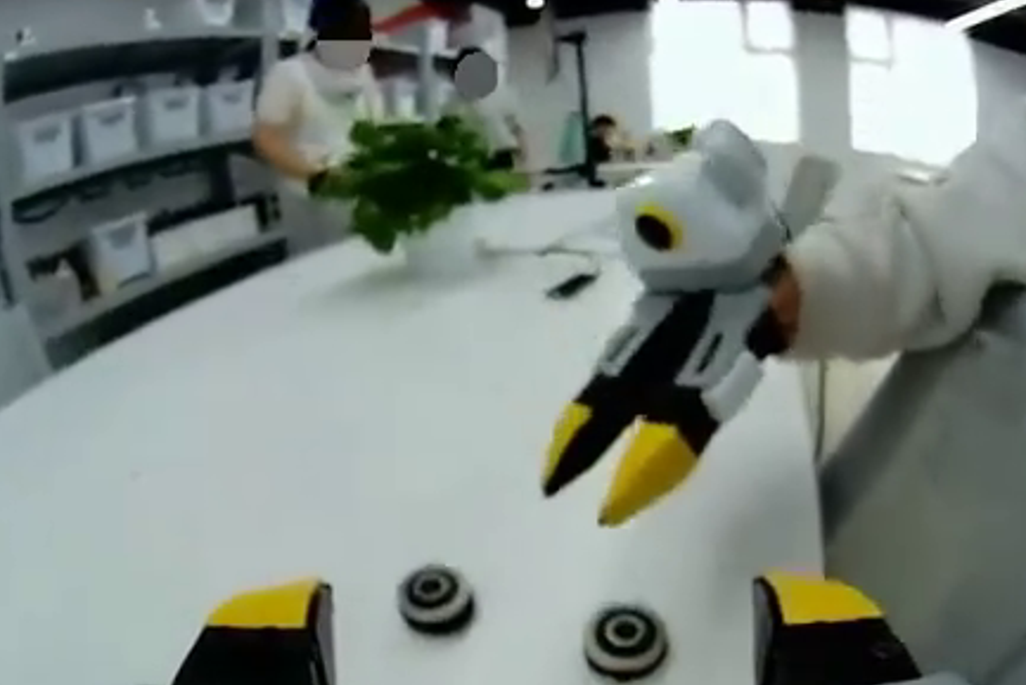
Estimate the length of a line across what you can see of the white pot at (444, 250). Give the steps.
True span ≈ 13.6 cm
Edges: (404, 240), (477, 240)
Span in the image = 477 − 404 = 73 px
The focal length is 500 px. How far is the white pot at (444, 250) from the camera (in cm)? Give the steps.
Distance = focal length × true span / span in the image = 500 × 13.6 / 73 = 93.2 cm
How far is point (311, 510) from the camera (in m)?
0.34
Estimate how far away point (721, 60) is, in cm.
432.3
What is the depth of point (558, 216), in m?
1.40
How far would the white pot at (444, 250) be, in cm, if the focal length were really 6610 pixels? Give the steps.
Distance = focal length × true span / span in the image = 6610 × 13.6 / 73 = 1231.5 cm
